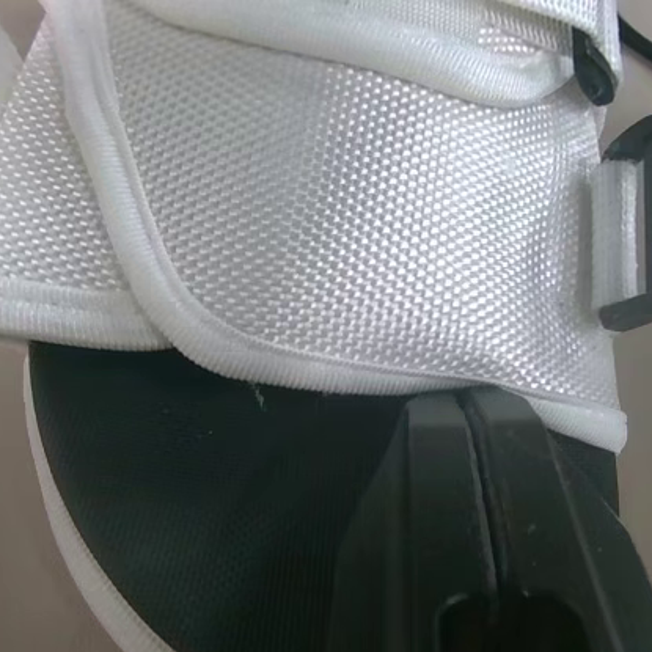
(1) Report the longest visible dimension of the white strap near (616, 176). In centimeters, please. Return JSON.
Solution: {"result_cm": 2.5}
